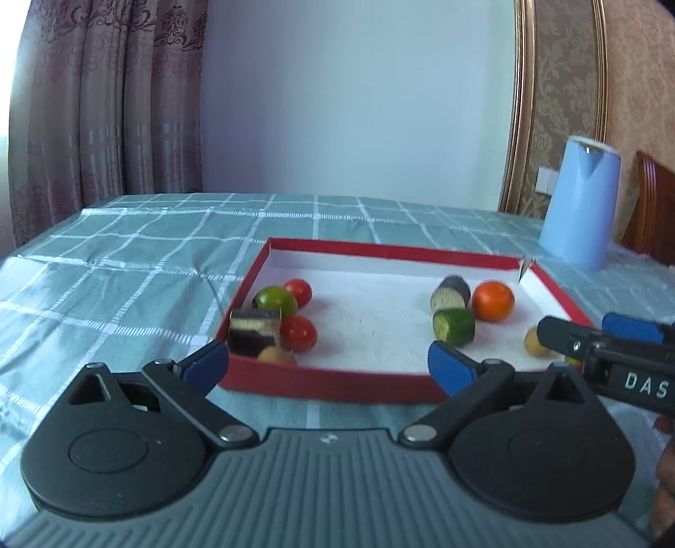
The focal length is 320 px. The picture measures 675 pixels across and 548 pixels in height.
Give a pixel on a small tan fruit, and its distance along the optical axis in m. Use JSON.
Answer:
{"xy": [276, 355], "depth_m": 0.189}

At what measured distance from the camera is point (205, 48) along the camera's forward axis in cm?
102.9

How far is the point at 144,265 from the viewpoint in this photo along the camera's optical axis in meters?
0.327

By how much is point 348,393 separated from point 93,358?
0.641ft

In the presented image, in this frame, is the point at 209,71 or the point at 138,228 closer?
the point at 138,228

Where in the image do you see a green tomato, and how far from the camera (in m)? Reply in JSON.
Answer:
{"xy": [276, 300], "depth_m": 0.238}

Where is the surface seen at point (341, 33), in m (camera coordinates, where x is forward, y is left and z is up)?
(0.933, -0.047, 0.870)

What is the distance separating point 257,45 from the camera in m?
1.001

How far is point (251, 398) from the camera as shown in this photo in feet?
0.606

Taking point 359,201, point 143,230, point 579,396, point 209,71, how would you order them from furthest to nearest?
point 209,71
point 359,201
point 143,230
point 579,396

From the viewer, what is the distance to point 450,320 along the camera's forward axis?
0.232 m

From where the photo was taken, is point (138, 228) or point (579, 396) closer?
point (579, 396)

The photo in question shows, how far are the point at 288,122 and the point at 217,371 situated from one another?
1.176 metres

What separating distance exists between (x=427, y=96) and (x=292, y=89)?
0.504 meters

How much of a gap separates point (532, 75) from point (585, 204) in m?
0.668

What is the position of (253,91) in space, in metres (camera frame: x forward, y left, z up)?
(1.090, 0.301, 0.701)

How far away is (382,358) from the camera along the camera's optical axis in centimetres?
22.7

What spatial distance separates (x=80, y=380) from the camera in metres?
0.070

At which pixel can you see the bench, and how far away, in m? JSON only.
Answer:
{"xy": [127, 270], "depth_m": 0.311}

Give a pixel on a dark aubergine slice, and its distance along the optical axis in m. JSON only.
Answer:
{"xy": [254, 331], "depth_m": 0.205}

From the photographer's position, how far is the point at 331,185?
119.3cm
